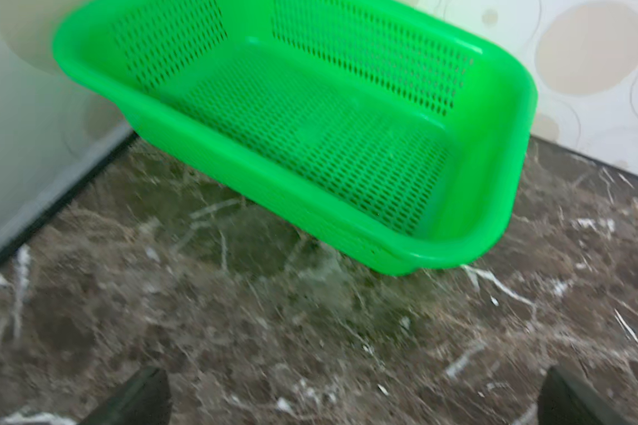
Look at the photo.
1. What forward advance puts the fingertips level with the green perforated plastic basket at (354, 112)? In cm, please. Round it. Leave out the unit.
35
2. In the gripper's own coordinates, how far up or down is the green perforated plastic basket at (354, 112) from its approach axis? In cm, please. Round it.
down by 4
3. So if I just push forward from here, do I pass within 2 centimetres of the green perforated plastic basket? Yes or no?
No.
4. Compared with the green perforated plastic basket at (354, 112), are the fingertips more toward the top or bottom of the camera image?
Bottom.
